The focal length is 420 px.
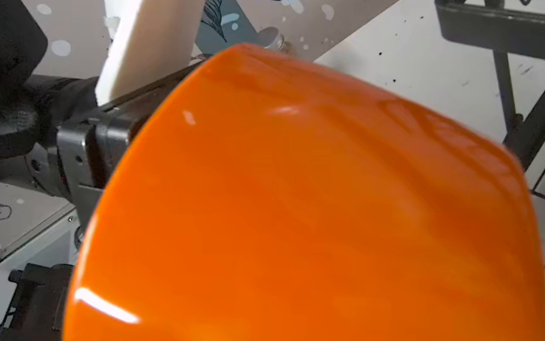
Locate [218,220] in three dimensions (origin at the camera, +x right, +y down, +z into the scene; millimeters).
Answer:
(-9, 7, 69)

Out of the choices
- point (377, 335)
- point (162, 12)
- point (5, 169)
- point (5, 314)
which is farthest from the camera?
point (5, 314)

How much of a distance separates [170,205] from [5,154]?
15.9 centimetres

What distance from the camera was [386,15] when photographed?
602mm

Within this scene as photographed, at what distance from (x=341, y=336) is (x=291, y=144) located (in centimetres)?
3.1

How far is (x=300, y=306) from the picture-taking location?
0.218 ft

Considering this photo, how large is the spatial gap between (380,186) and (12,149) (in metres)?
0.177

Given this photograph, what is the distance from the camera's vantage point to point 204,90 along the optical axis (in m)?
0.080

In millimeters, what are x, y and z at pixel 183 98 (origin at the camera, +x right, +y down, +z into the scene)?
(-16, -13, 78)

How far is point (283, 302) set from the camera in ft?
0.218

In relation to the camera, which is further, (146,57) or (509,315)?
(146,57)

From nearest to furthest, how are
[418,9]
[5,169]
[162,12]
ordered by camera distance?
[162,12] → [5,169] → [418,9]

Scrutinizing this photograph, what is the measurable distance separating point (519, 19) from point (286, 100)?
4.85 inches

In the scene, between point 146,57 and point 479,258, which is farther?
point 146,57

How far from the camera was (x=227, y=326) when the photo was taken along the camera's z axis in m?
0.066

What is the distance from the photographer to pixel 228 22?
62.3 cm

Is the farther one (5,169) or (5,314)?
(5,314)

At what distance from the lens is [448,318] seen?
67mm

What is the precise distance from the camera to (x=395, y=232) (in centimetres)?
7.1

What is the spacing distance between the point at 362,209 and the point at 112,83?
0.123 meters

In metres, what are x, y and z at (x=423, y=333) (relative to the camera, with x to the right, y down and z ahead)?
(0.024, 0.024, 0.066)

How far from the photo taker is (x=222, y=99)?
0.260 feet
